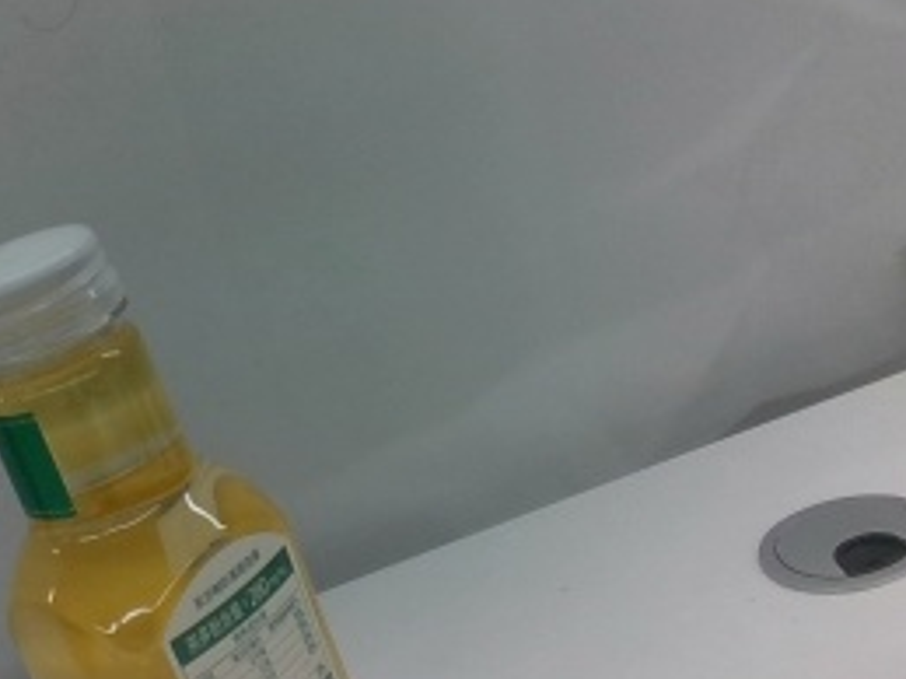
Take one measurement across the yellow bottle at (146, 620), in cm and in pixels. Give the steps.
Actual size ≈ 6.7 cm
Edge pixels: (29, 669), (300, 556)
Size in pixels = sqrt((300 - 29)^2 + (669 - 556)^2) = 294 px
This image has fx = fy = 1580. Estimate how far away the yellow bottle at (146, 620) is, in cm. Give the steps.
Depth = focal length * actual size / size in pixels = 1580 * 6.7 / 294 = 36.0 cm
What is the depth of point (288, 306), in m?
0.595
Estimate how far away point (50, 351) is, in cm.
33.5
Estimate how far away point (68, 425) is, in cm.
33.9
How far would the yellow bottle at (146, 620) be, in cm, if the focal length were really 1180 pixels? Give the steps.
Depth = focal length * actual size / size in pixels = 1180 * 6.7 / 294 = 26.9 cm
